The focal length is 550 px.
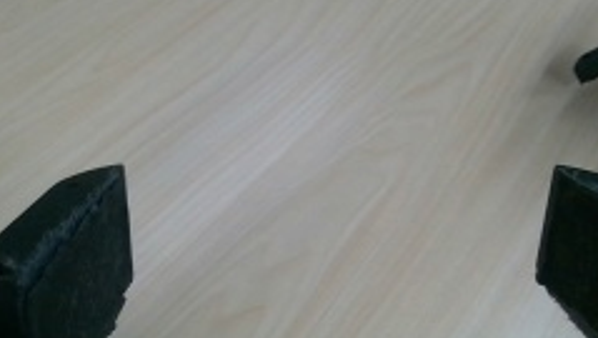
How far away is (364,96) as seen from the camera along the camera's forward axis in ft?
1.241

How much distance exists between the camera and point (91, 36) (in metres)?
0.363

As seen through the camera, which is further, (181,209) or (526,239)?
(526,239)

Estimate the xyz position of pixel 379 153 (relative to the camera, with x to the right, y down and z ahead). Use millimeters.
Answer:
(52, -10, 356)

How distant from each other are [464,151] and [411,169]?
0.043 m

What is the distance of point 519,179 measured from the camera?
365 millimetres

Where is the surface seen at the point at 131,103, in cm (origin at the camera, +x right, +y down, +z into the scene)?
(-10.7, -4.1, 34.3)

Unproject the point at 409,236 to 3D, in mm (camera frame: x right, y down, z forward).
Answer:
(66, 41, 330)

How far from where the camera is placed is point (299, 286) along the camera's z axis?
0.303 metres

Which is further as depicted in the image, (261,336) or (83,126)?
(83,126)

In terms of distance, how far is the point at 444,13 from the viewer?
1.419 ft

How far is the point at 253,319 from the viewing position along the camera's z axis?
0.291 metres

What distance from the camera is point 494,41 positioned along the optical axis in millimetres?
427

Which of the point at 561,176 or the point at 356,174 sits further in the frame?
the point at 356,174

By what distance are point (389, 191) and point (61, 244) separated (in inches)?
11.23

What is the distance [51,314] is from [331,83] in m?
0.323

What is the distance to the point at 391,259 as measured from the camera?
0.321 meters

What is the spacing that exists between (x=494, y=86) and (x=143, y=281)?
28.2cm

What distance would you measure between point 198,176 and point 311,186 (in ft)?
0.225

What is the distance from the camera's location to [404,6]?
0.429 metres

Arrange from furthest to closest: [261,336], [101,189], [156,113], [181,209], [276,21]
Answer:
[276,21], [156,113], [181,209], [261,336], [101,189]

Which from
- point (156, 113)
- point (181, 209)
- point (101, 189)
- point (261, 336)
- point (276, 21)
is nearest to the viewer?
point (101, 189)

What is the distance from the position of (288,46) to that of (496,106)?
6.13 inches
